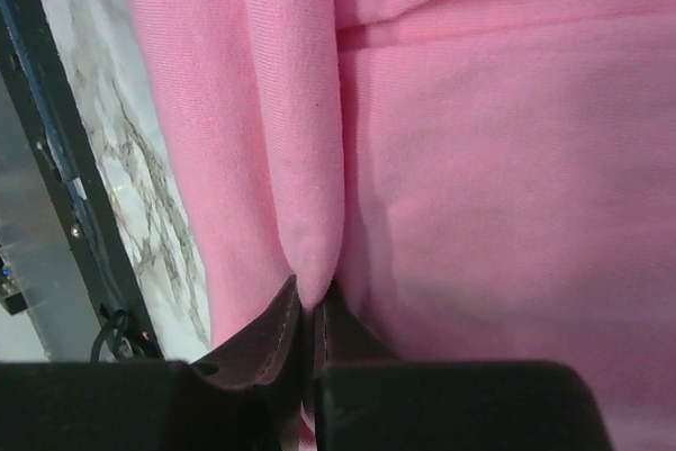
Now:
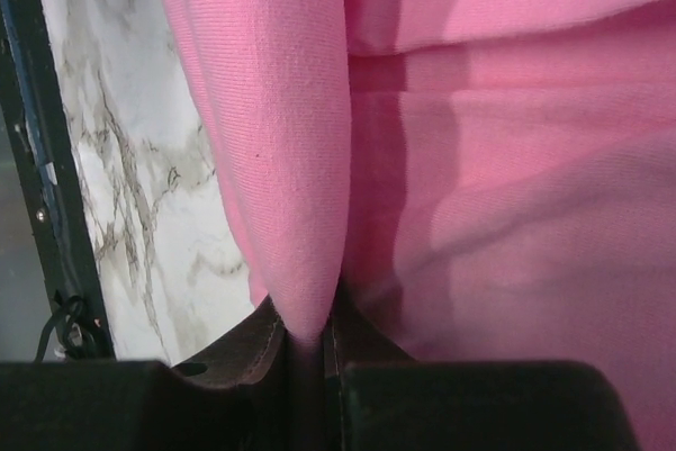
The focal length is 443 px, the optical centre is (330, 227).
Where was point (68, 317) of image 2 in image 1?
[115, 331]
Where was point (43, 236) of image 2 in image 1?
[80, 252]
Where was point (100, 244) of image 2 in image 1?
[138, 259]
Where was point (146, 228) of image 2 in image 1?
[184, 244]
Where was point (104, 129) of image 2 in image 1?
[126, 142]
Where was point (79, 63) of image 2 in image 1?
[91, 72]
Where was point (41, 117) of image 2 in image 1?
[61, 132]
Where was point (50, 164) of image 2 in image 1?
[77, 180]
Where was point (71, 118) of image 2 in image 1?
[91, 131]
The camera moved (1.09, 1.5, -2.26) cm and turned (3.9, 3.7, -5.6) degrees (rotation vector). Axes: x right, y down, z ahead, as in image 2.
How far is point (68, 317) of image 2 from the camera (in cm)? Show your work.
Same point in image 1: (115, 331)
Lens distortion: small
With the camera's turn undone = (115, 331) rotated by (-3.9, -3.7, 5.6) degrees = (63, 343)
Disparity in y = 343 - 317 = 26 px
Pixels from centre = 343 - 227 = 116 px
Depth = (focal length * move down - pixels from centre * move ahead) / disparity = (443 * 1.5 - 116 * (-2.26)) / 26 = (664.5 - (-262.16)) / 26 = 926.66 / 26 = 35.6 cm
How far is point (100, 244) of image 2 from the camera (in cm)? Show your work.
Same point in image 1: (138, 259)
Lens distortion: small
With the camera's turn undone = (138, 259) rotated by (-3.9, -3.7, 5.6) degrees = (98, 270)
Disparity in y = 270 - 244 = 26 px
Pixels from centre = 270 - 227 = 43 px
Depth = (focal length * move down - pixels from centre * move ahead) / disparity = (443 * 1.5 - 43 * (-2.26)) / 26 = (664.5 - (-97.18)) / 26 = 761.68 / 26 = 29.3 cm
